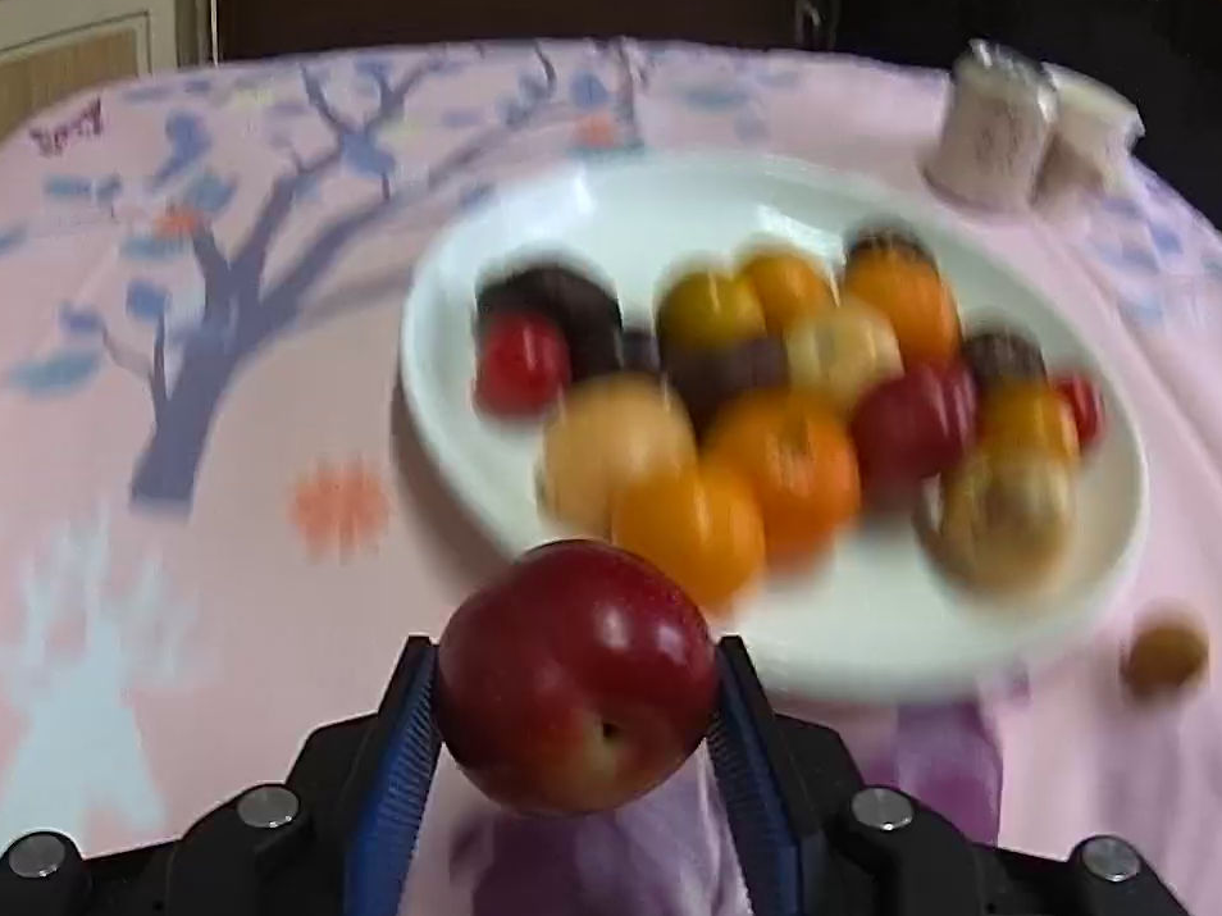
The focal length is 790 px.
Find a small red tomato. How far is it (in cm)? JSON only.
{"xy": [521, 365], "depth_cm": 23.1}
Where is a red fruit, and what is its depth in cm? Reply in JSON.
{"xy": [579, 665], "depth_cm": 9.8}
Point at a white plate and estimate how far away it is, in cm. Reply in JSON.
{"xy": [871, 625], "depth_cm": 20.3}
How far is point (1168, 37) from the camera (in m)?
0.901
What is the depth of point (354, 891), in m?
0.066
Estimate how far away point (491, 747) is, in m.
0.100
